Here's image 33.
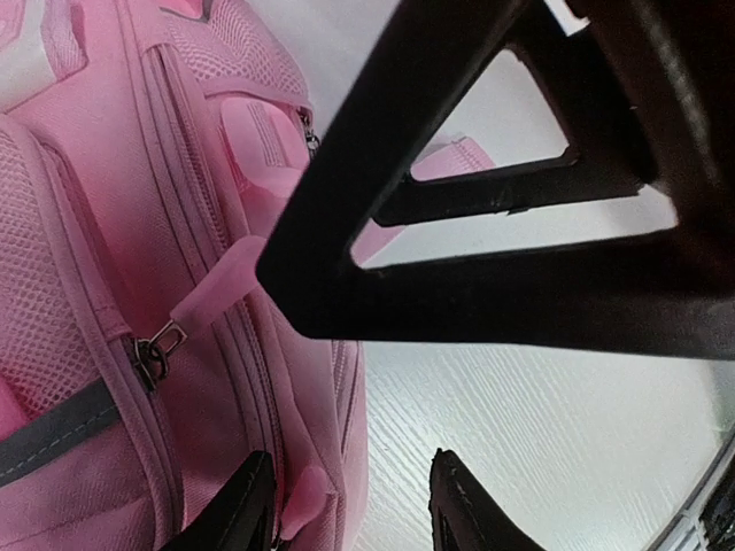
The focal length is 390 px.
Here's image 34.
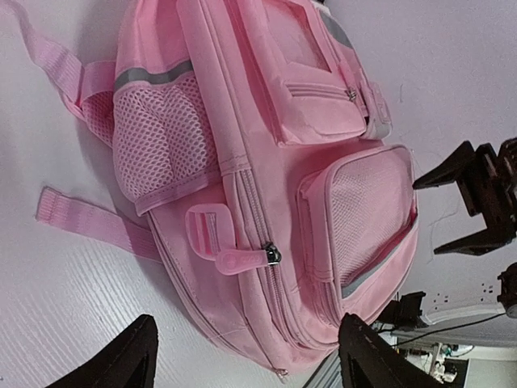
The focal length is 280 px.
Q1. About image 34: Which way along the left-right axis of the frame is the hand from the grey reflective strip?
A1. right

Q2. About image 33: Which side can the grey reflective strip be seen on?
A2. left

